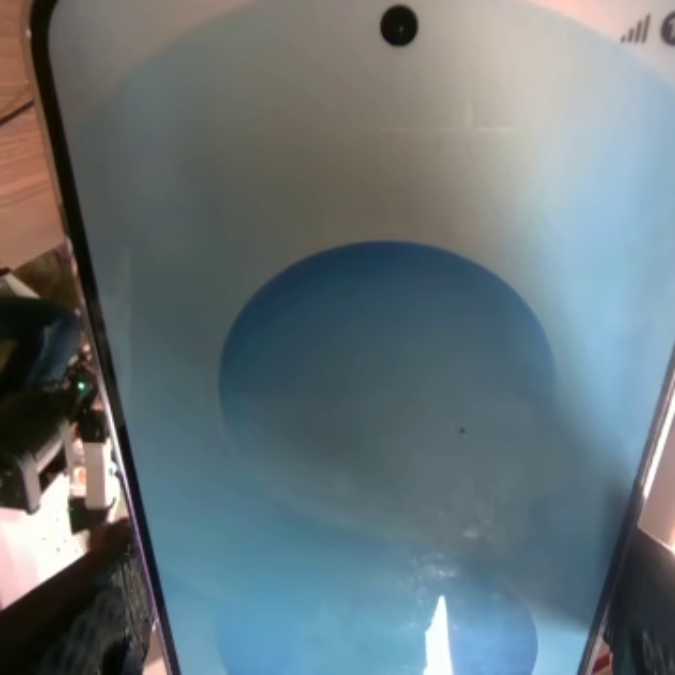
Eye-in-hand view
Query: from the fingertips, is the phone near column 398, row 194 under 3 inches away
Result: yep
